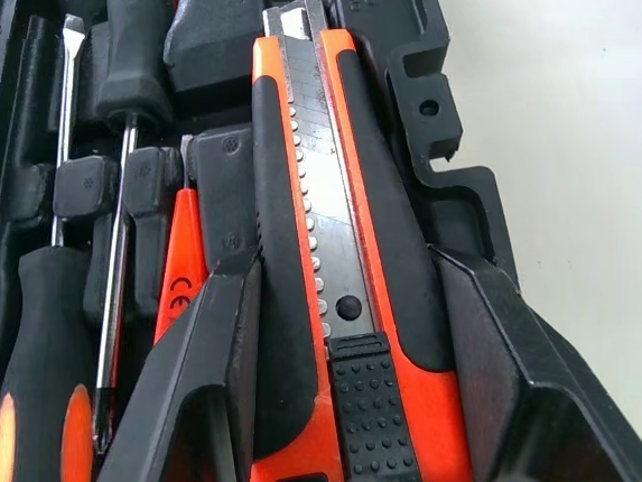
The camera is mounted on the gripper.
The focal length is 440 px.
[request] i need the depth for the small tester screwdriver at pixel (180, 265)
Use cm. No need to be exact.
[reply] 11 centimeters.
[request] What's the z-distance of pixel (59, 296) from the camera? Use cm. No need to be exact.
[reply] 12 centimeters.
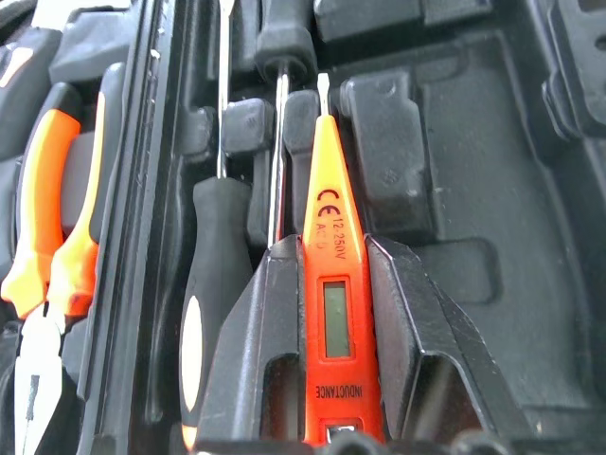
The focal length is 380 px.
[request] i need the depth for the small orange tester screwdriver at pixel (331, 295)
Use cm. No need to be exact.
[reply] 9 centimeters.
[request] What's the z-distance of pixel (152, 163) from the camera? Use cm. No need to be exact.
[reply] 13 centimeters.
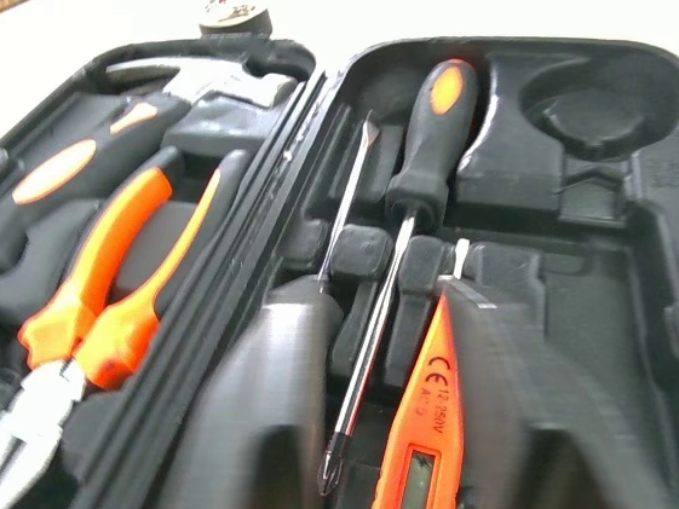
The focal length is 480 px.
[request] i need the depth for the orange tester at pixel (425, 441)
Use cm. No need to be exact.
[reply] 10 centimeters.
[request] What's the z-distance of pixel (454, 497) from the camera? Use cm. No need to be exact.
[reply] 9 centimeters.
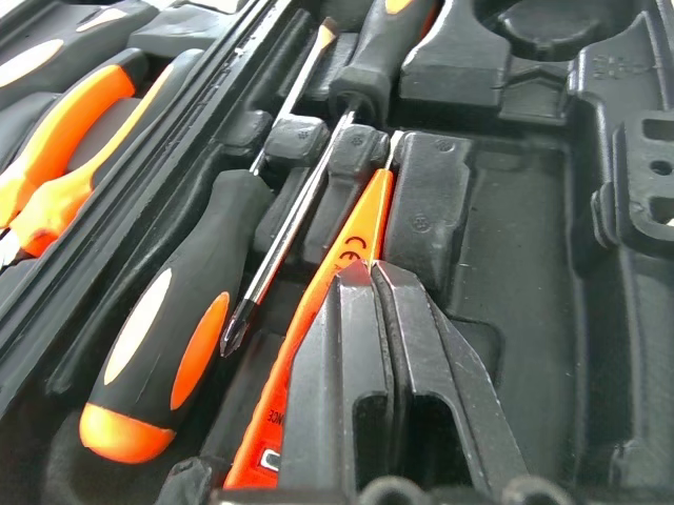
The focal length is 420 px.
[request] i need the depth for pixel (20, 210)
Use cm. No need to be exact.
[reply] 13 centimeters.
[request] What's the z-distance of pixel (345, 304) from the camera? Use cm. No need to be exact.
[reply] 7 centimeters.
